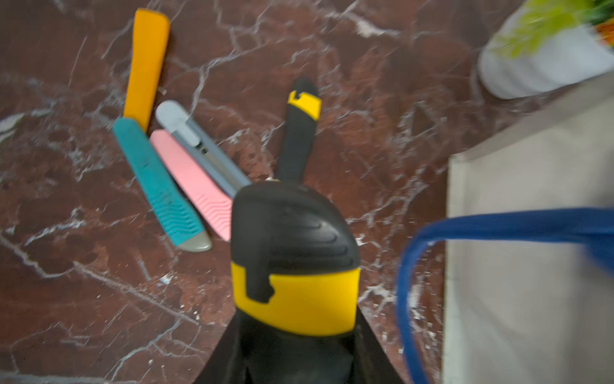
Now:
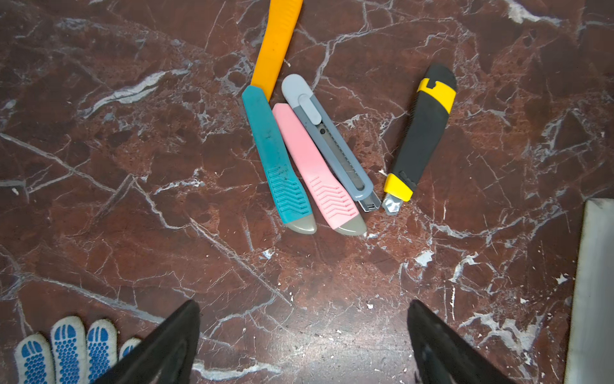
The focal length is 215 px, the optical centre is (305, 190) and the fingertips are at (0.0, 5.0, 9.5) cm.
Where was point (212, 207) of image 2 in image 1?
[98, 245]
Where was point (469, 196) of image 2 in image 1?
[349, 187]
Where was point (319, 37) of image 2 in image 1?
[191, 63]
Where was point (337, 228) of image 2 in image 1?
[230, 240]
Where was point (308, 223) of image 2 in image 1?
[201, 241]
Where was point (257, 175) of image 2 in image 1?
[144, 203]
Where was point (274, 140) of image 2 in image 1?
[153, 167]
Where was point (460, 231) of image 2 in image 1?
[346, 218]
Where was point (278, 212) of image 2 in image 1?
[168, 236]
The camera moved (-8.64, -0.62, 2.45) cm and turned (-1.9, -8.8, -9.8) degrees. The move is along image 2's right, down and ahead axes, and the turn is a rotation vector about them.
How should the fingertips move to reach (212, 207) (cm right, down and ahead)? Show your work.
Match in image 1: (98, 245)
Lens distortion: small
With the camera's turn undone = (98, 245) rotated by (1.9, 8.8, 9.8) degrees = (150, 203)
Disparity in x = 150 − 212 = -62 px
Pixels from centre = 150 − 305 = -155 px
Depth = (focal length × move right − pixels from centre × move ahead) / disparity = (215 × (-8.64) − (-155) × 2.45) / (-62) = (-1857.6 − (-379.75)) / (-62) = -1477.85 / (-62) = 23.8 cm
Right of the camera ≈ -10.3 cm
Down from the camera ≈ 1.7 cm
From the fingertips = (right, down, depth) − fingertips = (-10.3, 1.7, 23.8) − (0.0, 5.0, 9.5) = (-10.3, -3.3, 14.3) cm
Between the fingers? no
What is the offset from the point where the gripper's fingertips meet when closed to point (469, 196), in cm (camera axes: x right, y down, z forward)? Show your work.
Match in image 1: (349, 187)
Lens distortion: small
With the camera's turn undone = (349, 187) rotated by (1.9, 8.8, 9.8) degrees = (385, 190)
Disparity in x = 385 − 469 = -84 px
Pixels from centre = 385 − 305 = 80 px
Depth = (focal length × move right − pixels from centre × move ahead) / disparity = (215 × (-8.64) − 80 × 2.45) / (-84) = (-1857.6 − 196) / (-84) = -2053.6 / (-84) = 24.4 cm
Right of the camera = (x − centre x) × depth / focal length = (469 − 305) × 24.4 / 215 = 18.6 cm
Down from the camera = (y − centre y) × depth / focal length = (196 − 190) × 24.4 / 215 = 0.7 cm
From the fingertips = (right, down, depth) − fingertips = (18.6, 0.7, 24.4) − (0.0, 5.0, 9.5) = (18.6, -4.3, 14.9) cm
Between the fingers? no
